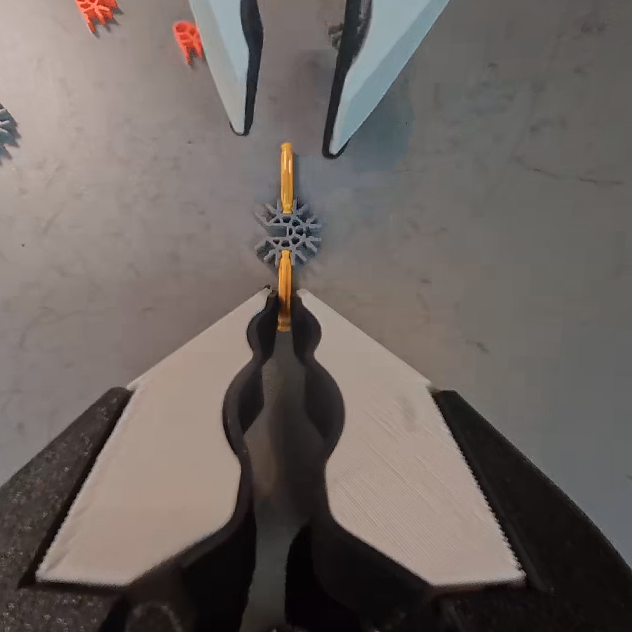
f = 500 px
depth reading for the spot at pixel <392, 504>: 7.3 cm
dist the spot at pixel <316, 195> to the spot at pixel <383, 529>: 12.0 cm
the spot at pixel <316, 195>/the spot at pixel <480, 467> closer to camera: the spot at pixel <480, 467>
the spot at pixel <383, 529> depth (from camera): 6.9 cm
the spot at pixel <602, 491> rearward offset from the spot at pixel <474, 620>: 8.4 cm
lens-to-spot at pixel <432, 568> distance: 6.4 cm
